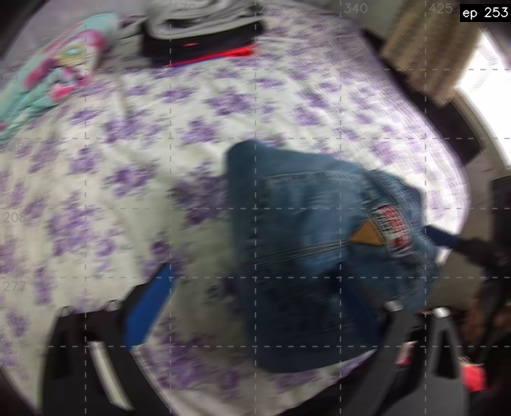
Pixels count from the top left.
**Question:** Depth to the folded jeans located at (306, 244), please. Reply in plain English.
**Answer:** Along the camera's viewing axis, the folded jeans located at (306, 244) are 113 mm out.

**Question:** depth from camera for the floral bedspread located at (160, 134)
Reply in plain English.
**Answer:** From the lens, the floral bedspread located at (160, 134) is about 215 mm away.

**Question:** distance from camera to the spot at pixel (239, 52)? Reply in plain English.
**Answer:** Relative to the camera, the spot at pixel (239, 52) sits at a depth of 341 mm.

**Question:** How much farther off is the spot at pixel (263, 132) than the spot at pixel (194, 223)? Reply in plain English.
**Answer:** Taking the spot at pixel (194, 223) as the reference, the spot at pixel (263, 132) is farther away by 61 mm.

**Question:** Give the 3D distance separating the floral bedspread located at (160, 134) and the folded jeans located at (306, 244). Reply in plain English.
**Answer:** distance from the floral bedspread located at (160, 134) to the folded jeans located at (306, 244) is roughly 213 mm

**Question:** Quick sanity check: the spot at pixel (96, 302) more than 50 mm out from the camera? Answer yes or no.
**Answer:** Yes

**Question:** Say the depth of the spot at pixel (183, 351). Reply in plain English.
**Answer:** The depth at the spot at pixel (183, 351) is 126 mm.

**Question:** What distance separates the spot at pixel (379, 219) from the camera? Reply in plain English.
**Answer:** The distance from the camera to the spot at pixel (379, 219) is 123 mm.

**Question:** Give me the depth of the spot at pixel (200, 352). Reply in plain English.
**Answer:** The distance between the lens and the spot at pixel (200, 352) is 128 mm.

